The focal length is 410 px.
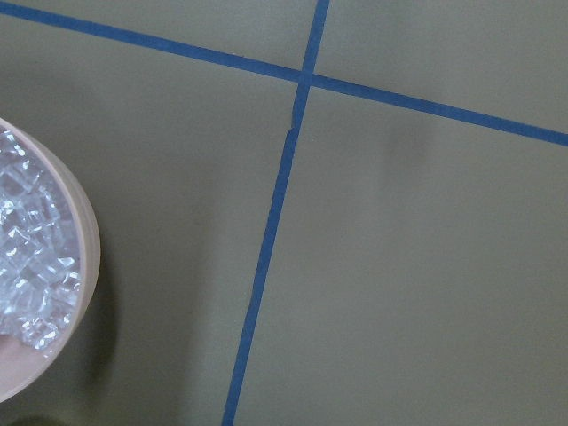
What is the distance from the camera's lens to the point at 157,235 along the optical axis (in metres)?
0.349

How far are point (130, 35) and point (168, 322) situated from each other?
0.242m

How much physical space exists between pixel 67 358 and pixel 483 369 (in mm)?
365

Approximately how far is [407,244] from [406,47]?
0.167m

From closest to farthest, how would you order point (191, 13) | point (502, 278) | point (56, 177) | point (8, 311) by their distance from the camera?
1. point (56, 177)
2. point (8, 311)
3. point (191, 13)
4. point (502, 278)

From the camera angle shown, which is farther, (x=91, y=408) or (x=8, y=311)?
(x=91, y=408)

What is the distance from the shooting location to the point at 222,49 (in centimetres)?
34.0

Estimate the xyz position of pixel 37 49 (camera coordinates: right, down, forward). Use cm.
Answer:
(-20.3, -13.3, 33.6)

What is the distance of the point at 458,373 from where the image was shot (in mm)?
364

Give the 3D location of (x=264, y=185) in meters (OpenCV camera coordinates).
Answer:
(-0.017, -0.022, 0.348)

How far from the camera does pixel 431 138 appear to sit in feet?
1.146

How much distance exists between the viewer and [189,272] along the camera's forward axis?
0.352m

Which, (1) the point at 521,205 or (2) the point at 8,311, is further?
(1) the point at 521,205

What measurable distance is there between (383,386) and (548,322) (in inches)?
6.17

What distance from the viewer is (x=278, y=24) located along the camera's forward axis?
0.340 metres

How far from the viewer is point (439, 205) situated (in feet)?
1.160

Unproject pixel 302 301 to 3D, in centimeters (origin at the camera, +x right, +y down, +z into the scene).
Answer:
(1.5, 7.8, 35.6)

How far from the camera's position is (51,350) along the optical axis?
28.8cm

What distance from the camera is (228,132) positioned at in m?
0.344

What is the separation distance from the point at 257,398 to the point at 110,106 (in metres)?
0.280

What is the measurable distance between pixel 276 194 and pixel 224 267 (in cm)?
7.7

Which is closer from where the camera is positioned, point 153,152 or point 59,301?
point 59,301

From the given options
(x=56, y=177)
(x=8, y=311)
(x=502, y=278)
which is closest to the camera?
(x=56, y=177)
